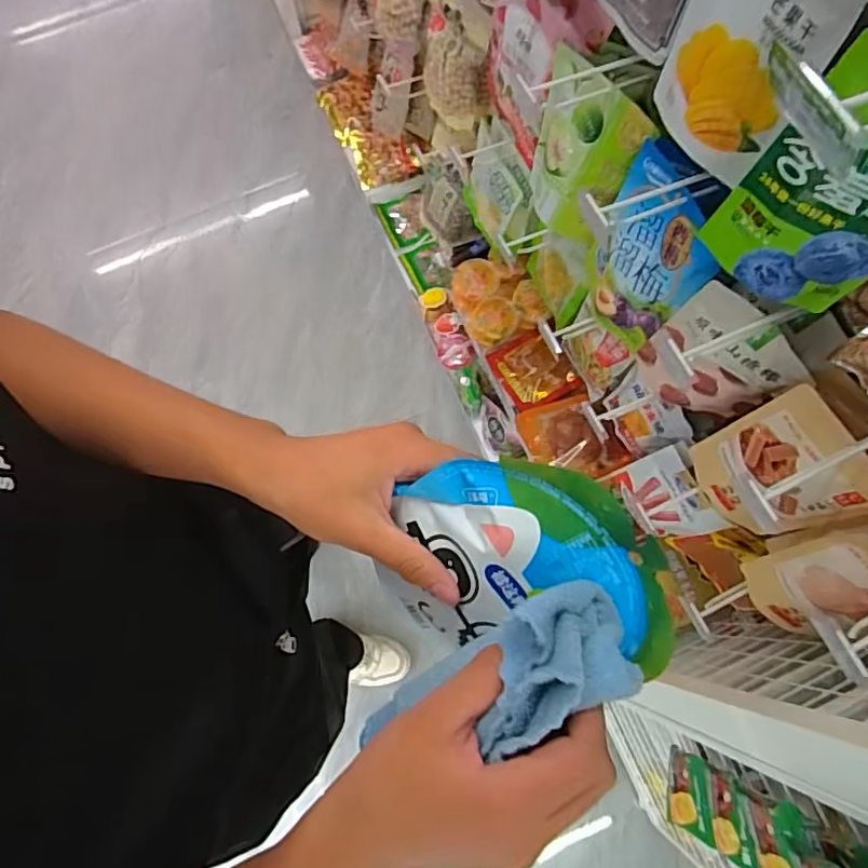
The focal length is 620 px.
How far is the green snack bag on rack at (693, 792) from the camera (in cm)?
85.9
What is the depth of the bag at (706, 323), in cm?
76.0
